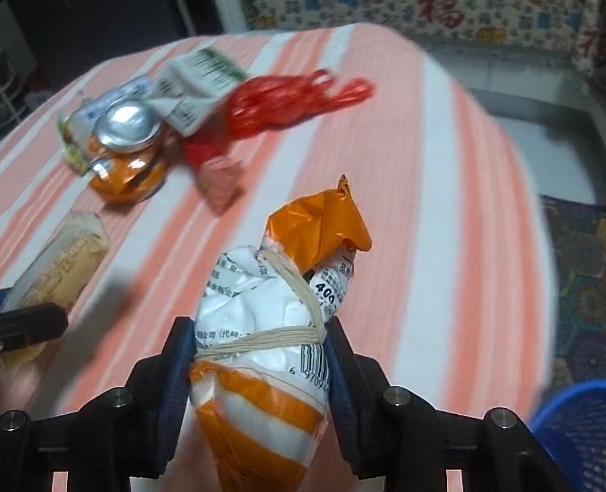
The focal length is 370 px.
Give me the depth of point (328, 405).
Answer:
10.1 cm
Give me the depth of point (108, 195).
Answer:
24.1 cm
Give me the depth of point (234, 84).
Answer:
25.2 cm
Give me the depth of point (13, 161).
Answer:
34.8 cm
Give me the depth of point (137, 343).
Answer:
18.8 cm
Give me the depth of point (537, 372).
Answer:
14.5 cm
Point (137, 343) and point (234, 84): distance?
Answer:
19.3 cm
